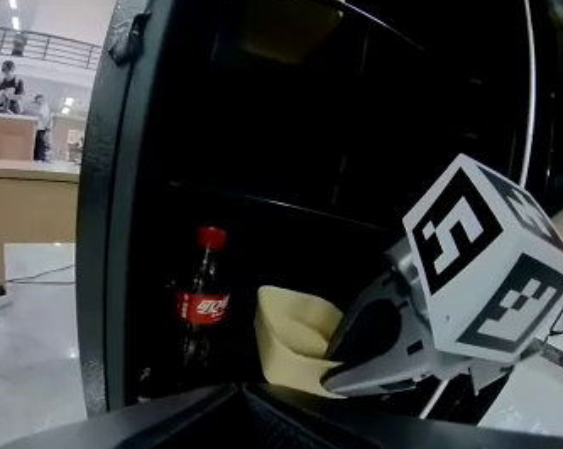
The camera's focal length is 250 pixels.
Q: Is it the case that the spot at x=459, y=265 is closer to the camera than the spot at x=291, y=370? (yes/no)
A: Yes
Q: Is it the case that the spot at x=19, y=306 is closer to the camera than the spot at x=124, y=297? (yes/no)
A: No
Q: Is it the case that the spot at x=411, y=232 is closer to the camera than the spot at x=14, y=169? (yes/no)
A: Yes
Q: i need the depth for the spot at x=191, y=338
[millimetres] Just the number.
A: 238
